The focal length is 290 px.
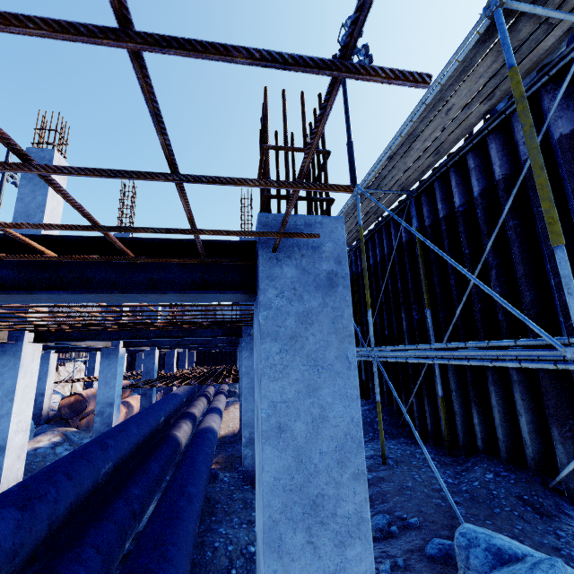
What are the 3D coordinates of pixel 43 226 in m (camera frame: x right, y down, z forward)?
(-1.12, -0.28, 1.31)

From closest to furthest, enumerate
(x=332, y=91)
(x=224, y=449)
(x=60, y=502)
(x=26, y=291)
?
1. (x=332, y=91)
2. (x=26, y=291)
3. (x=60, y=502)
4. (x=224, y=449)

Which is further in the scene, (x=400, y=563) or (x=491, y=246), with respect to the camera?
(x=491, y=246)

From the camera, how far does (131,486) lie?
4.40 m

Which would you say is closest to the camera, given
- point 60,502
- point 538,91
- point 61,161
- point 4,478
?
point 60,502

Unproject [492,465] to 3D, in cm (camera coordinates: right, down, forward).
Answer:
(355, 307, 495)

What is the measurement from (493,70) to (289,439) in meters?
5.74

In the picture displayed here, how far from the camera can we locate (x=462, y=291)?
19.7 feet

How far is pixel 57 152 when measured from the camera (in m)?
7.05

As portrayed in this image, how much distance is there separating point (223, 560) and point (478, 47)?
7.54 metres

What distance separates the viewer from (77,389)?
79.6 feet

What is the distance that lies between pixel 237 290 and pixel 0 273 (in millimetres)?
1486

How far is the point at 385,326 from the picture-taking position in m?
9.23

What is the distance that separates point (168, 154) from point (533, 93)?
6.35m

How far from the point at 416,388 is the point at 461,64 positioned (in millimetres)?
6654

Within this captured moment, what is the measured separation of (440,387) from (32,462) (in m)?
12.6

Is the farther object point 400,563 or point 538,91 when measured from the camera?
point 538,91

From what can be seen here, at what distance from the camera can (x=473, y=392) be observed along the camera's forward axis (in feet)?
18.5

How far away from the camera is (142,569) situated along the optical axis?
2.63 meters

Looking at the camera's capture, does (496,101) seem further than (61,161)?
No

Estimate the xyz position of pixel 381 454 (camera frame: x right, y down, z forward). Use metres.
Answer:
(1.93, 3.41, 5.86)

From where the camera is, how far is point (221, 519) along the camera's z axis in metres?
4.66

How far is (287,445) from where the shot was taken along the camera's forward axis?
163 cm
